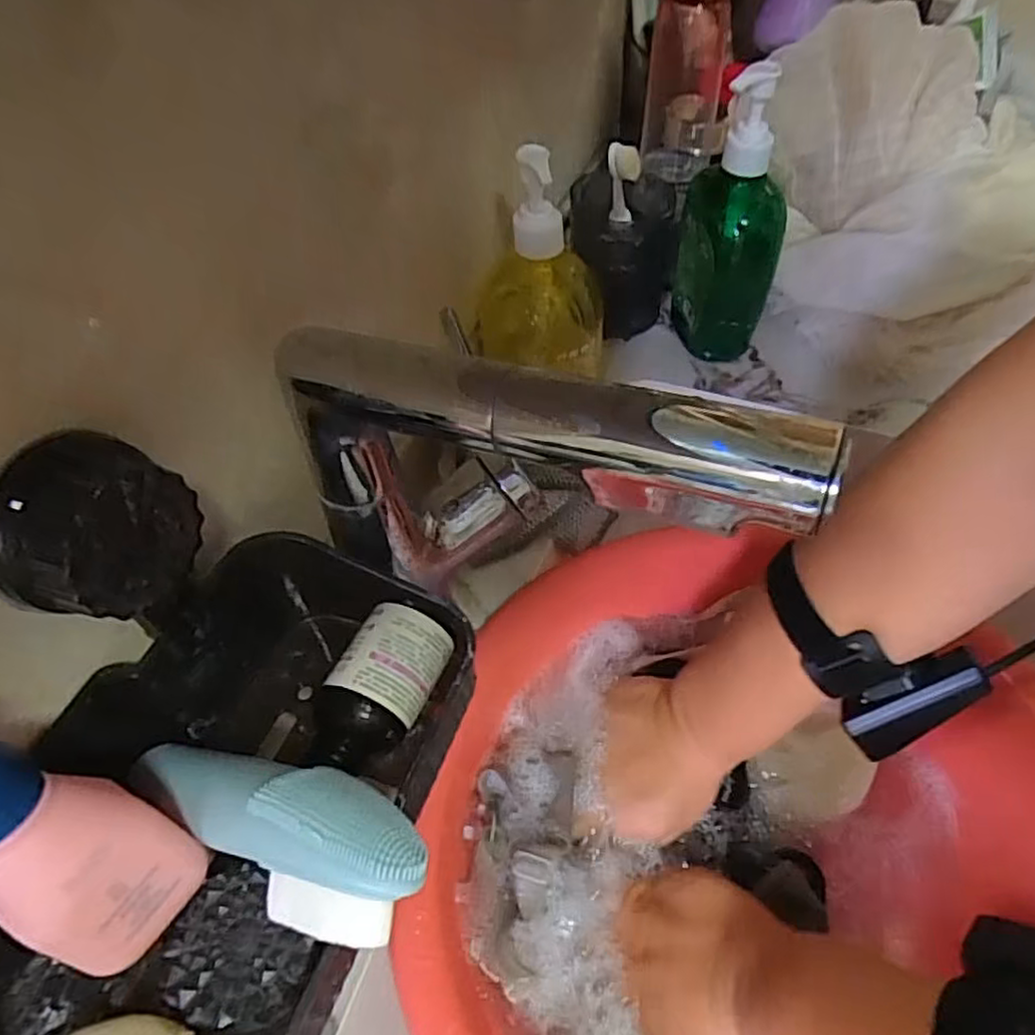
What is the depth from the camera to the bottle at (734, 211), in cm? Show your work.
Edge pixels: (767, 60), (706, 361)
Actual span parallel to the image plane ≈ 22.1 cm
Span in the image = √((767 − 706)² + (361 − 60)²) = 307 px
Focal length ≈ 670 px
Distance = focal length × actual span / span in the image = 670 × 22.1 / 307 = 48.2 cm
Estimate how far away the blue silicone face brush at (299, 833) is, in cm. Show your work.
Edge pixels: (133, 773), (427, 857)
Actual span parallel to the image plane ≈ 10.4 cm
Span in the image = √((427 − 133)² + (857 − 773)²) = 306 px
Distance = focal length × actual span / span in the image = 670 × 10.4 / 306 = 22.8 cm
